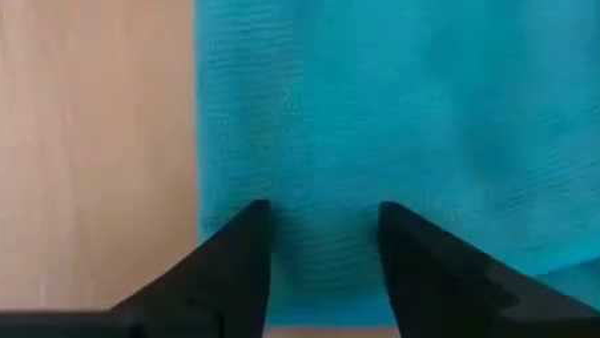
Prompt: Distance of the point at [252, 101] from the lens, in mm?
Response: 118 millimetres.

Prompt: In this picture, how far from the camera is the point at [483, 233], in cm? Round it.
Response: 12 centimetres.

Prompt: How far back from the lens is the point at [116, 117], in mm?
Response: 122 millimetres.

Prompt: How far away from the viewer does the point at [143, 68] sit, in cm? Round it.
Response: 12 centimetres.

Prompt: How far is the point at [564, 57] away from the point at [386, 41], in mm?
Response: 52 millimetres.

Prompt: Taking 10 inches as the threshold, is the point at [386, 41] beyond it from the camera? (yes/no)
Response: No.

